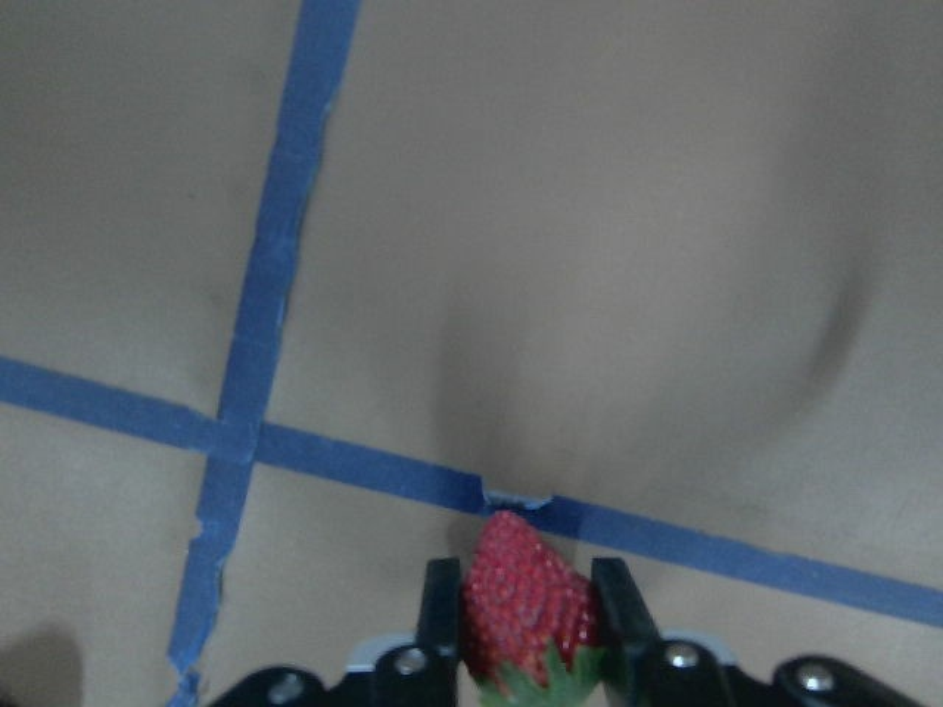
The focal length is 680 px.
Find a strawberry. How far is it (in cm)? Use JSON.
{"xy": [528, 604], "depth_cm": 13.2}
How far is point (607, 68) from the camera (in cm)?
12.7
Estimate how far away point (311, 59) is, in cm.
12.5
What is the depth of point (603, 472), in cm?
15.2
